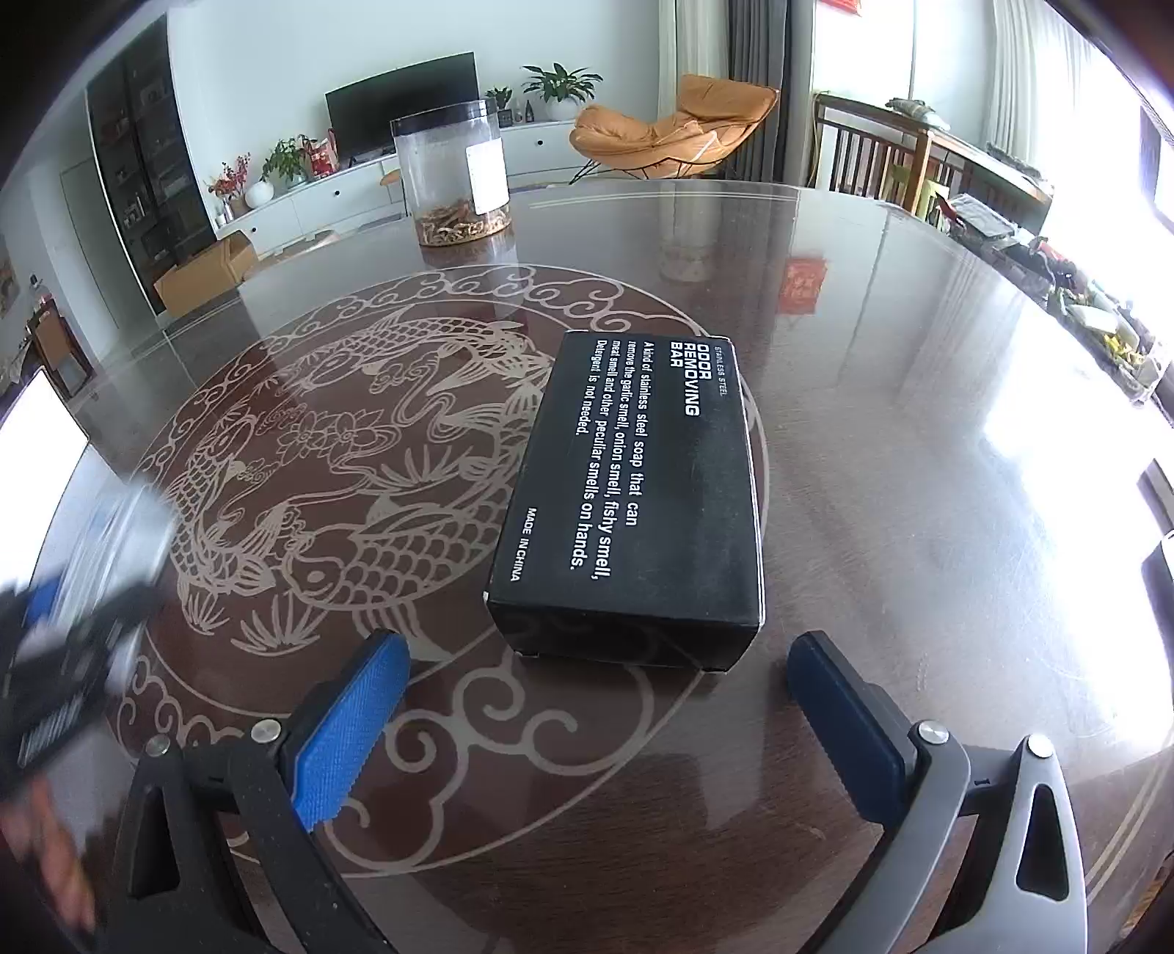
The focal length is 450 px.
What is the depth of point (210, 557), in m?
0.136
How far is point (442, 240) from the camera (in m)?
0.296
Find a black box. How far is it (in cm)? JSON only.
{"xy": [629, 555], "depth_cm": 9.4}
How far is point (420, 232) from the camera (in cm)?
29.9
